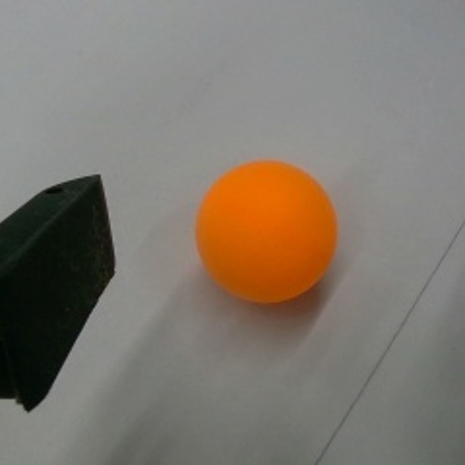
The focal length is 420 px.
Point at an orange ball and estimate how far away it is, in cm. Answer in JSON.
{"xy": [268, 221], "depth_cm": 10.2}
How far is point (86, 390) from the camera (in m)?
0.118
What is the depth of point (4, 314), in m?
0.062
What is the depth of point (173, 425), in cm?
11.6
